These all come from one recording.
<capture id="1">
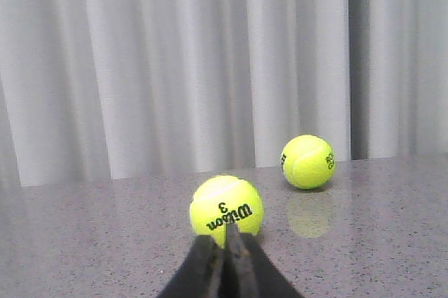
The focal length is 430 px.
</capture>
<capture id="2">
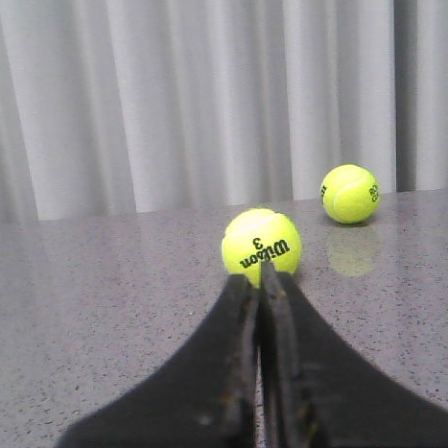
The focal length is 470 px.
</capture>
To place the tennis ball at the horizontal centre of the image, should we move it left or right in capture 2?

left

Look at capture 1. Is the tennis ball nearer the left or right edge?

right

